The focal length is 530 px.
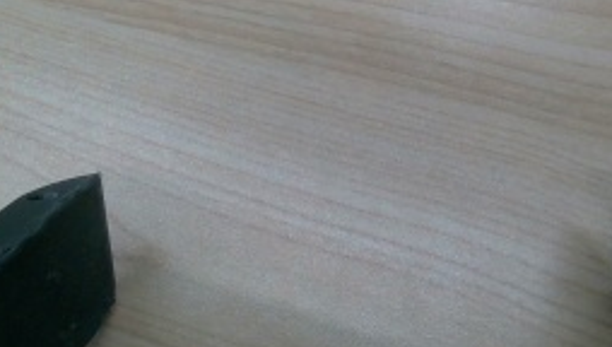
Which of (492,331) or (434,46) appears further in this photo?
(434,46)

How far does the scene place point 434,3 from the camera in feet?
0.409

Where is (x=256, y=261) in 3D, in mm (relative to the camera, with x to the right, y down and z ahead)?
(-9, 16, 99)

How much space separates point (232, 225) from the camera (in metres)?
0.102

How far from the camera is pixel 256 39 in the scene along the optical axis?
12.1 centimetres

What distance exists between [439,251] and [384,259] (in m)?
0.011

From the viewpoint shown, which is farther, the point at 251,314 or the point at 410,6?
the point at 410,6

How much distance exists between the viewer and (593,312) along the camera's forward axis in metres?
0.093

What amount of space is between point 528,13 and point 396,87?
0.040 m

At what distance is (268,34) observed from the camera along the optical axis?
0.122 meters

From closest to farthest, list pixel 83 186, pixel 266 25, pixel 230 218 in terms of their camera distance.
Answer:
1. pixel 83 186
2. pixel 230 218
3. pixel 266 25

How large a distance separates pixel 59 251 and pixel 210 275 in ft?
0.107

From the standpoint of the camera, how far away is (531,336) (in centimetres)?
9.2

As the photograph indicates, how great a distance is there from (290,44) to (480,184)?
0.053 meters

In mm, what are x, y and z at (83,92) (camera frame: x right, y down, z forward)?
(-49, -18, 116)

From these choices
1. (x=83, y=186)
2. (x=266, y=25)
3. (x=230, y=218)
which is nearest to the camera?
(x=83, y=186)

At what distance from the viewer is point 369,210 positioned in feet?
0.337

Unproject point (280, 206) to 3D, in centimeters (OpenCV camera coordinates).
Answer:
(-0.5, 0.6, 10.4)

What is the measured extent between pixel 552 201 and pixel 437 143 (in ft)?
0.083

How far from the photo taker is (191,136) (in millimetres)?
111

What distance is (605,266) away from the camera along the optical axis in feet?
0.317

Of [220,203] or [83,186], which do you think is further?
[220,203]

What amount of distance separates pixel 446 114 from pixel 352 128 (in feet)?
0.068
